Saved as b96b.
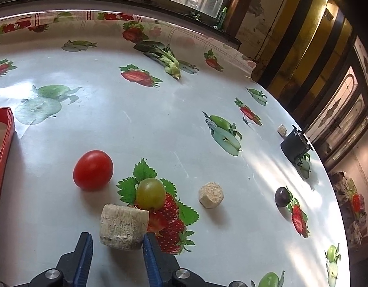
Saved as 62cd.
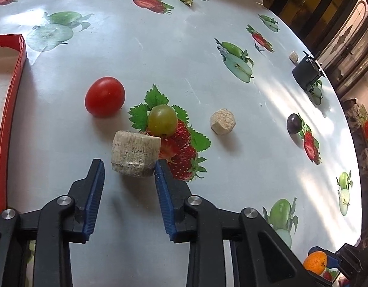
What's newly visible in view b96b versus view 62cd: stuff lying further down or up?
up
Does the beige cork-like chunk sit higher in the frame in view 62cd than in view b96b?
yes
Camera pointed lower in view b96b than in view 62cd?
no
